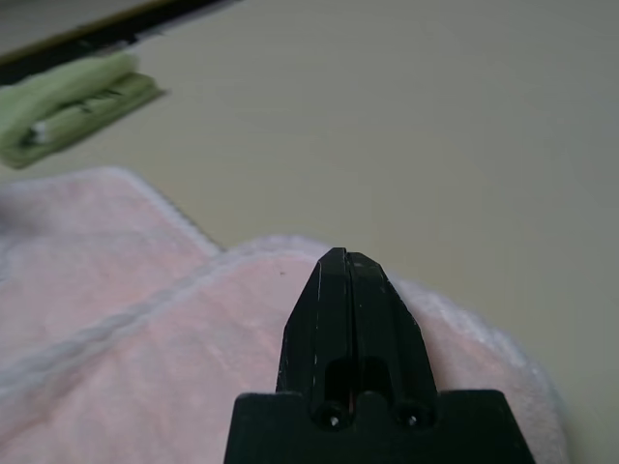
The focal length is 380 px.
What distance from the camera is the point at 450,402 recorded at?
0.064 meters

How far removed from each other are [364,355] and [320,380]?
0.011 metres

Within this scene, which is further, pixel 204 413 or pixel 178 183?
pixel 178 183

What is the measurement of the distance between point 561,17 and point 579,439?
1.431ft

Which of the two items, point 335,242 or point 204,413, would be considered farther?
point 335,242

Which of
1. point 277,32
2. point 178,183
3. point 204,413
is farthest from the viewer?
point 277,32

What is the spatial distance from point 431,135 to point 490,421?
9.29 inches

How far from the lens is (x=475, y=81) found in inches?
12.56

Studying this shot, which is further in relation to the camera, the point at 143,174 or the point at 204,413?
the point at 143,174

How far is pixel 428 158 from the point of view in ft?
0.809

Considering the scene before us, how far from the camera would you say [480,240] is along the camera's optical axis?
0.186 meters

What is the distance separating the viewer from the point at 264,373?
132 millimetres

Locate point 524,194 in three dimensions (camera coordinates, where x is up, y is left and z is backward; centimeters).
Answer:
(2.1, -11.8, -20.5)

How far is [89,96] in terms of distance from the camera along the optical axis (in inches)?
15.44

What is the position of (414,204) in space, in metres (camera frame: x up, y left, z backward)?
(0.016, -0.061, -0.215)

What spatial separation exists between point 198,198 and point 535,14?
419 mm

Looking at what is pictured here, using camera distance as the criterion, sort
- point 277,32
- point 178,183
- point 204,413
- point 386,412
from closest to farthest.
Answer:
1. point 386,412
2. point 204,413
3. point 178,183
4. point 277,32

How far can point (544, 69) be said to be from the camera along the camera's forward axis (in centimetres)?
31.3

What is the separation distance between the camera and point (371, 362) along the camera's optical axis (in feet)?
0.258

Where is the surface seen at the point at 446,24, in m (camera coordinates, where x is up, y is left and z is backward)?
(0.246, -0.165, -0.445)

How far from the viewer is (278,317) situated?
15.1 centimetres

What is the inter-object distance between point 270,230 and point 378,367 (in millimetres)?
149

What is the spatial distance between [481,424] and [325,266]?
0.059m
